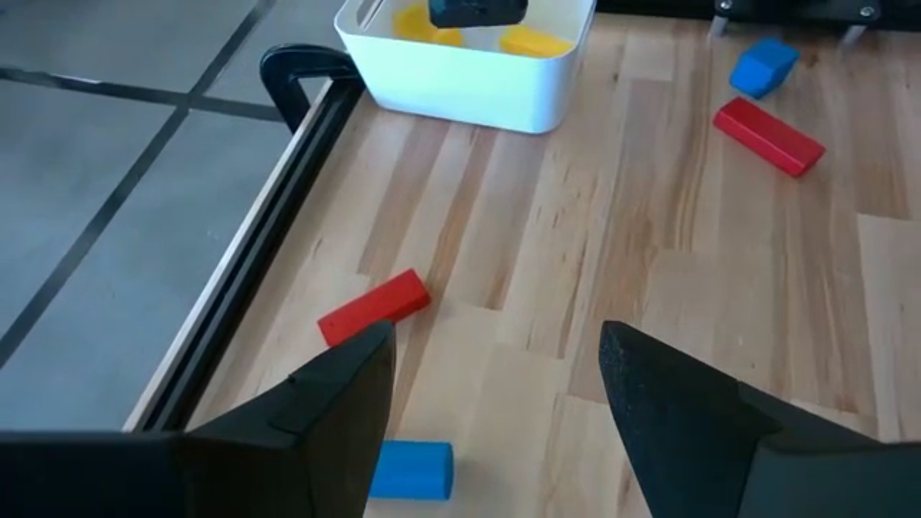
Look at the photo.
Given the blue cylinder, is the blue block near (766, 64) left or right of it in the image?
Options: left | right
right
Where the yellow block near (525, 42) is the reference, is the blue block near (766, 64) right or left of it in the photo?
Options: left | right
right
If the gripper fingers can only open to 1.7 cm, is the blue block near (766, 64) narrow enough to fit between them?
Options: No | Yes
No
